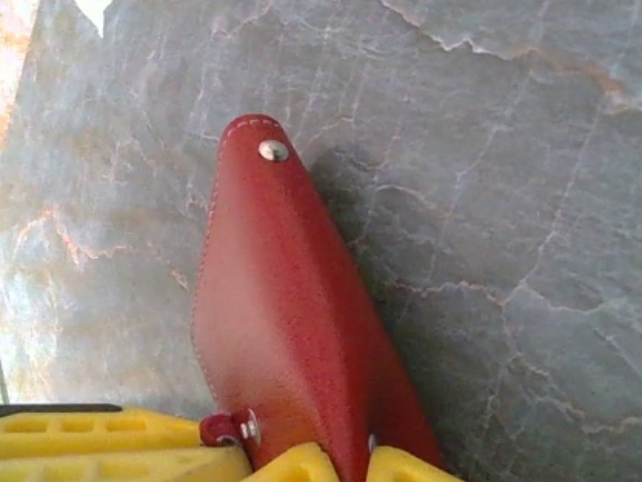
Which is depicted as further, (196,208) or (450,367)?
(196,208)

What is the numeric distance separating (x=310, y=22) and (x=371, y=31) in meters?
0.027

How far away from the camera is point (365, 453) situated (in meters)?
0.088

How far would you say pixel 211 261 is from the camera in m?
0.152

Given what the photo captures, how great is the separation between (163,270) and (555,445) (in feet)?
0.511

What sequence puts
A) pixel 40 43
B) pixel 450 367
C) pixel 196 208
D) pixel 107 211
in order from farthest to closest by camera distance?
pixel 40 43 → pixel 107 211 → pixel 196 208 → pixel 450 367

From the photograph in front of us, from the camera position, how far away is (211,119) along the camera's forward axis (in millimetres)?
202

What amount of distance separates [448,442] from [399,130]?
67 mm

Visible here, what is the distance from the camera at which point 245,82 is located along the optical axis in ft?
0.617

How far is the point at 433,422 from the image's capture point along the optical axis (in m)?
0.117

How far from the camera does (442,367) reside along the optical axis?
0.117 m

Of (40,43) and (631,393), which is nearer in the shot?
(631,393)

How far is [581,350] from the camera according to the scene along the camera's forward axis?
0.095 meters

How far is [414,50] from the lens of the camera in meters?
0.133

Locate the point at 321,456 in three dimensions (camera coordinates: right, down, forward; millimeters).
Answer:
(0, 31, 87)

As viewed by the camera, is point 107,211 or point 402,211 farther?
point 107,211

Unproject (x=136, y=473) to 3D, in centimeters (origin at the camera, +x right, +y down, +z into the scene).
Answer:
(-3.9, 5.0, 13.0)

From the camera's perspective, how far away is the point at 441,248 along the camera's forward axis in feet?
0.397

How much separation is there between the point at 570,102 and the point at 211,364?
0.359 feet

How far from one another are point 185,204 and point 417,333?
11.5 centimetres

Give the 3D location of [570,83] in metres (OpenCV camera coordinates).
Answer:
(0.043, -0.027, 0.102)

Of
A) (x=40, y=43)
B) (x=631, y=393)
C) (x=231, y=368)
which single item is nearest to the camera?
(x=631, y=393)
